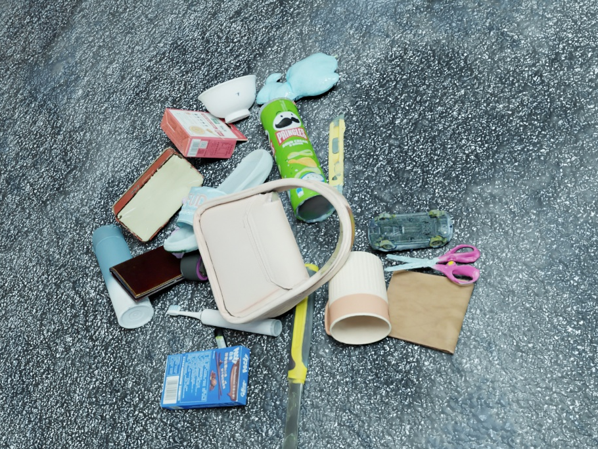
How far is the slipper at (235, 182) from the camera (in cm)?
102.2
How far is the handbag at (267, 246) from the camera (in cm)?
87.1
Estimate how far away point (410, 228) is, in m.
0.865
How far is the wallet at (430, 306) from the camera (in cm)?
83.3
